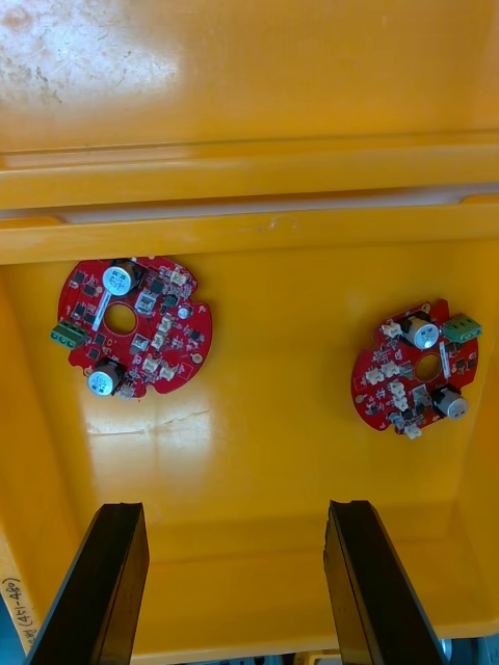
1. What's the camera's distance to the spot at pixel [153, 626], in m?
0.298
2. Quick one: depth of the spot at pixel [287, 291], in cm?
24.4
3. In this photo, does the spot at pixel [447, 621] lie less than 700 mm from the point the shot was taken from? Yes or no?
Yes
